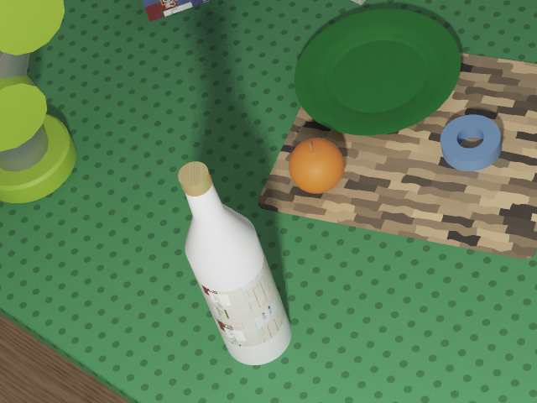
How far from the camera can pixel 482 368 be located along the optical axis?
1564mm

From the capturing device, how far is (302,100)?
1.826 meters

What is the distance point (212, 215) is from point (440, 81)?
1.557ft

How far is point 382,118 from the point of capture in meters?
1.786

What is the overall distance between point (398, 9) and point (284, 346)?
506mm

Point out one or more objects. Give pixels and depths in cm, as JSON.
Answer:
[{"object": "plate", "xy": [377, 71], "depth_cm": 184.2}, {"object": "bottle", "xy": [232, 273], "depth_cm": 148.6}]

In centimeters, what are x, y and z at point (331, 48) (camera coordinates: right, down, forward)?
(8.1, -19.6, 187.4)

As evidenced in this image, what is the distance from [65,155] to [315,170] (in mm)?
336

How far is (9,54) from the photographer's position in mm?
1698

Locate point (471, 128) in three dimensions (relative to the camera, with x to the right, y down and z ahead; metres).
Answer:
(0.241, -0.086, 1.741)

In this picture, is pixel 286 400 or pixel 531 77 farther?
pixel 531 77

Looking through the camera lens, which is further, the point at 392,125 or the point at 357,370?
the point at 392,125

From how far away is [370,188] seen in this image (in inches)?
68.46

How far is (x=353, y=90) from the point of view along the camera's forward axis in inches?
72.13

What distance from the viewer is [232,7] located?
1973 millimetres

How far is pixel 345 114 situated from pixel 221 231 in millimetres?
397

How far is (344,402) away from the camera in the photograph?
1574 millimetres

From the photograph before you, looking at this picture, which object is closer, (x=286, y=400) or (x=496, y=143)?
(x=286, y=400)
